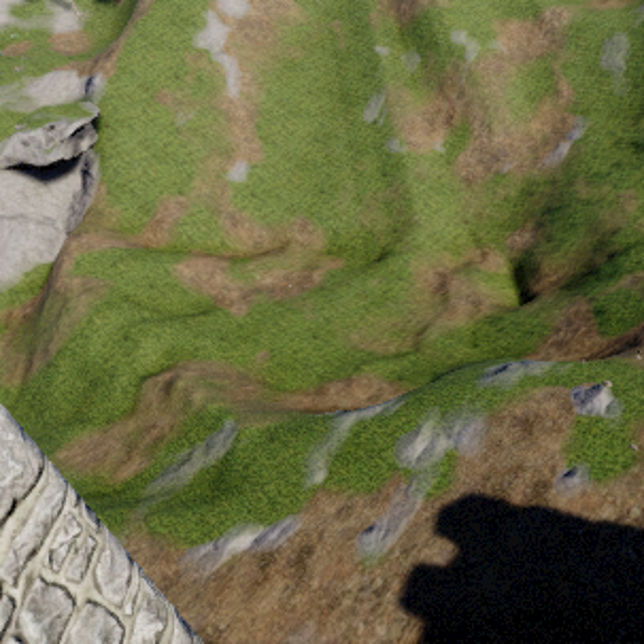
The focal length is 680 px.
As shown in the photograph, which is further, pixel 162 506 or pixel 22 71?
pixel 22 71

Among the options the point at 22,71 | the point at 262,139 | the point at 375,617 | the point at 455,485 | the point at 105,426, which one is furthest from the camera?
the point at 22,71

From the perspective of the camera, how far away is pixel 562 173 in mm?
42410

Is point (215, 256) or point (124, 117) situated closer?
point (215, 256)

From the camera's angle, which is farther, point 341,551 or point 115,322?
point 115,322

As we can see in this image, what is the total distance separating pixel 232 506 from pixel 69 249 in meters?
24.5

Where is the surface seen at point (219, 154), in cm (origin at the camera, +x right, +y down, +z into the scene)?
(-757, -1299, 5211)

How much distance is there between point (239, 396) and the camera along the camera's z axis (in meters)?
35.4

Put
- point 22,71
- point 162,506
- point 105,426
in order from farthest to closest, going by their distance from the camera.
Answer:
point 22,71, point 105,426, point 162,506

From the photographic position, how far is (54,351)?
42042 mm

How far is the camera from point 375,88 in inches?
2054

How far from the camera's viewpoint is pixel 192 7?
57039 mm

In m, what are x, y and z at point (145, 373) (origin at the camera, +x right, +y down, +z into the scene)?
(-8.80, 2.18, 38.61)

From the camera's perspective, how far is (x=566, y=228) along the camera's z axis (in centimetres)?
3947

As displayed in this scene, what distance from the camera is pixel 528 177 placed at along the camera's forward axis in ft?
145

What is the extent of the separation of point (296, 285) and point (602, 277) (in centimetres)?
1908

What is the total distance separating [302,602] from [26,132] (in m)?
39.0

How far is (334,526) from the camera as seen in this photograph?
84.8 feet

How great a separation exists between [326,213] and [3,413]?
1677 inches

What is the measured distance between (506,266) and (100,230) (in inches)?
1072

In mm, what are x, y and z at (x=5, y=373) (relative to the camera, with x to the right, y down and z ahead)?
(-17708, 2279, 44149)

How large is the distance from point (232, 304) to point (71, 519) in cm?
3578

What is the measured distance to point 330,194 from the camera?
49.4m
